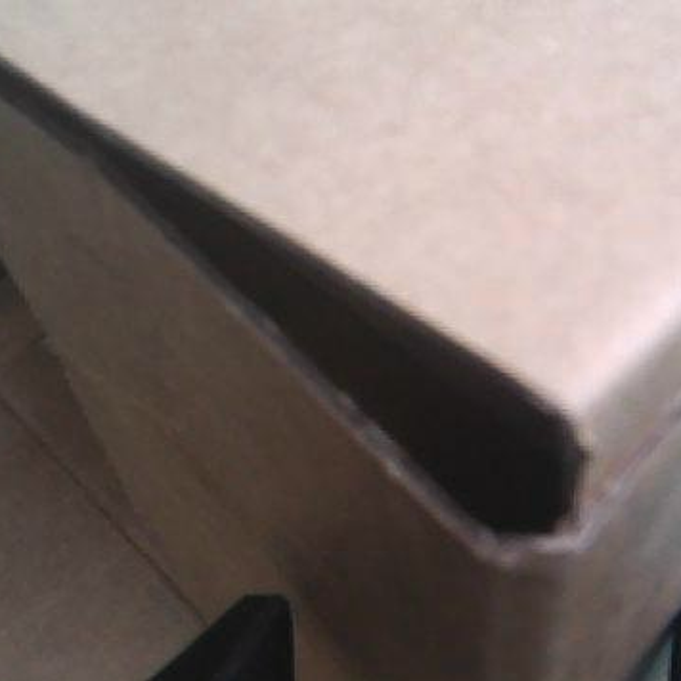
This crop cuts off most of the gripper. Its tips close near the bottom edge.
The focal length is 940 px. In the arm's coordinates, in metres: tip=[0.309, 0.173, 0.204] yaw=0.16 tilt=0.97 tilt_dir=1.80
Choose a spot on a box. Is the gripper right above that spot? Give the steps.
Box: at (498, 329)
Going straight down, the gripper lands at: (479, 663)
Error right in the picture ≈ 0.006 m
Error up in the picture ≈ -0.001 m
Picture right, in the arm's axes = (cos(yaw), sin(yaw)) = (cos(0.16), sin(0.16)) = (0.987, 0.159)
Picture up, in the arm's axes = (-sin(yaw), cos(yaw)) = (-0.159, 0.987)
Move = error right × picture right + error up × picture up = 0.006 × (0.987, 0.159) + (-0.001) × (-0.159, 0.987) = (0.006, 0.000) m
New position = tip + move = (0.309, 0.173) + (0.006, 0.000) = (0.315, 0.173) m
Distance to move = √(0.006² + 0.000²) = 0.006 m
Lined up (within 0.02 m)? 0.006 < 0.02, so yes
